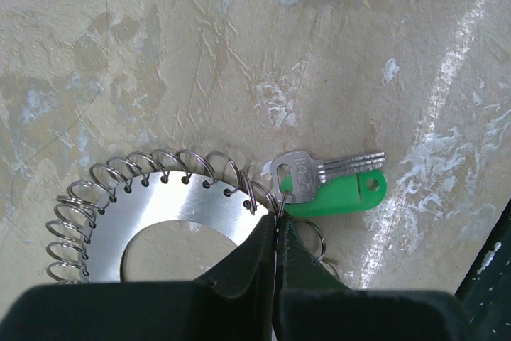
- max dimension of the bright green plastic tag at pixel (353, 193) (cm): 4.8
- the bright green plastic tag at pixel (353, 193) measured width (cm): 1.6
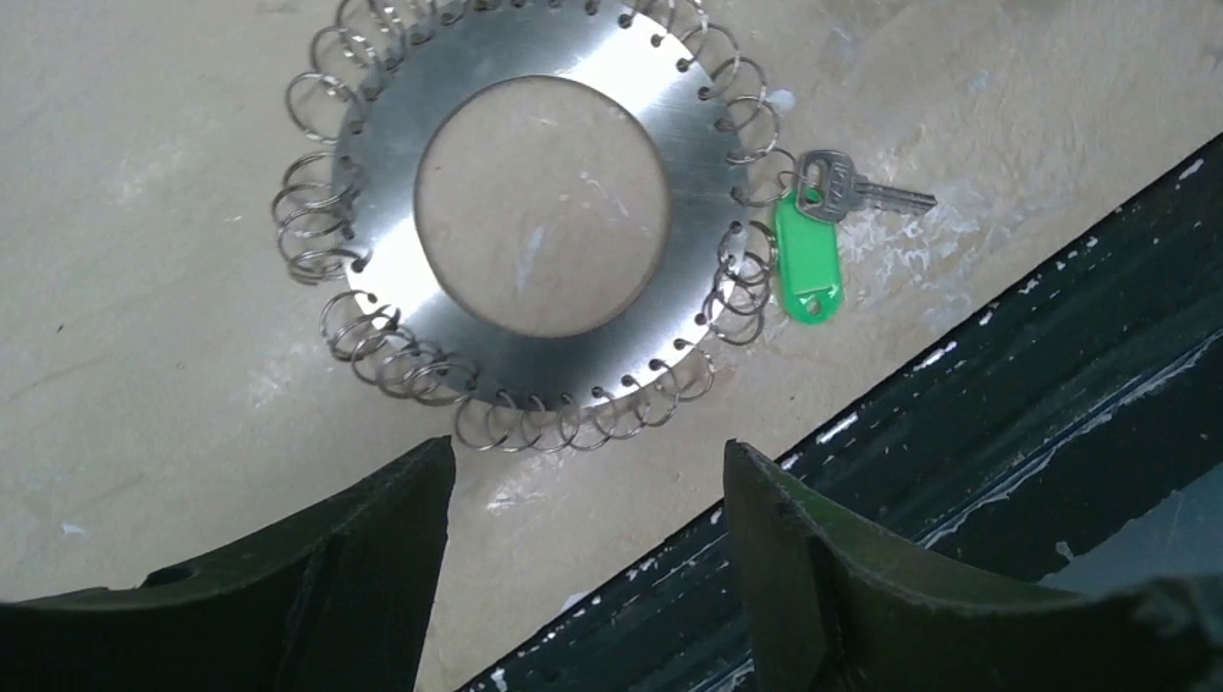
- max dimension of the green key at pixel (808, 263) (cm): 3.9
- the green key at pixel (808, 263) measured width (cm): 2.2
